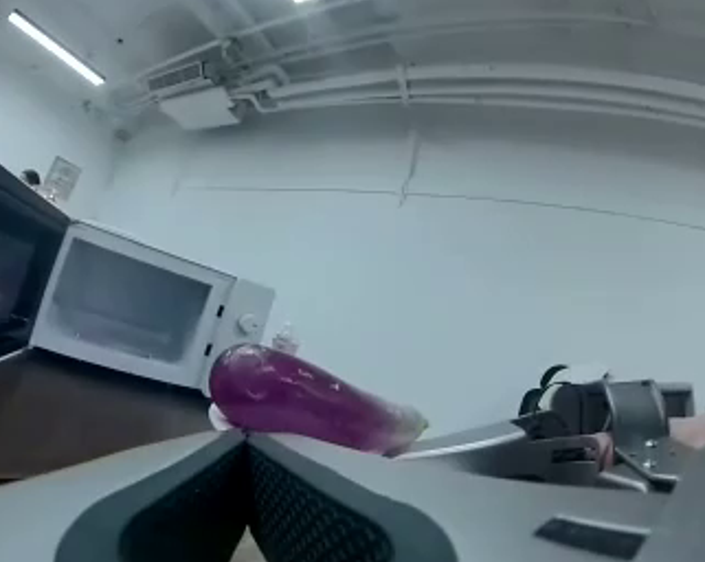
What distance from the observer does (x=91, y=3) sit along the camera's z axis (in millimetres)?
1996

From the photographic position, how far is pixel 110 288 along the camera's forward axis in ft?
1.591

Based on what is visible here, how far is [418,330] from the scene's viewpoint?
2.221 metres

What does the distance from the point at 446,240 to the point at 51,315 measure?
2276mm

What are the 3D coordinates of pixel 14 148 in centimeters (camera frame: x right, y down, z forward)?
(-401.1, -164.9, 248.7)

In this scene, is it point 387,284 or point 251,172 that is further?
point 251,172

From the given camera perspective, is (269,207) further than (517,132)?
Yes

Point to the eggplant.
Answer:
(308,394)

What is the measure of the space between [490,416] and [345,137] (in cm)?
241.2

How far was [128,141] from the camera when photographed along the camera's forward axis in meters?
4.031

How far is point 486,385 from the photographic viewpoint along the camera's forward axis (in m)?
2.010

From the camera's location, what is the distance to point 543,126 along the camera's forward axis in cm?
235.7

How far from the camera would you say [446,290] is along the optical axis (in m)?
2.242

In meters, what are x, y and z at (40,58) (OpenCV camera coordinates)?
(-3.544, -2.743, 2.304)

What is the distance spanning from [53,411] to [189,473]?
0.381 m

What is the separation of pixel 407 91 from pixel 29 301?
2.493 meters

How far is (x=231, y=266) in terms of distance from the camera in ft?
9.170
